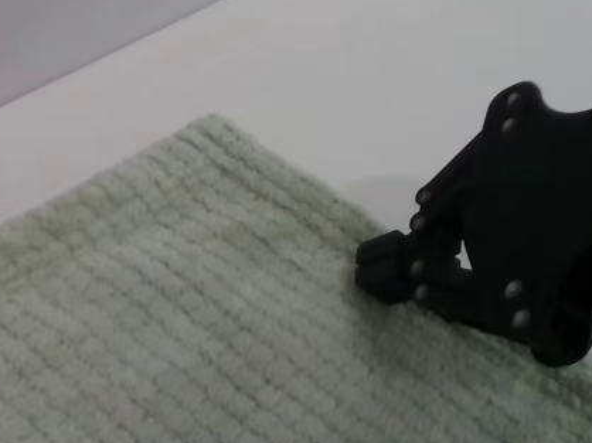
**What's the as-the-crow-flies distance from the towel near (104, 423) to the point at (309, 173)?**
around 12.8cm

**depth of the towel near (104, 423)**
around 25.1cm

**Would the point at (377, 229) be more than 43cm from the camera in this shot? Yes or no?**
no

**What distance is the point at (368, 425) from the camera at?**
around 26.0cm

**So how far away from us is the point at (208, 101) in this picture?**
around 37.5cm

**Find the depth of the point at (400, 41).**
around 41.9cm

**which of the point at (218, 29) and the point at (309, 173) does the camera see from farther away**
the point at (218, 29)

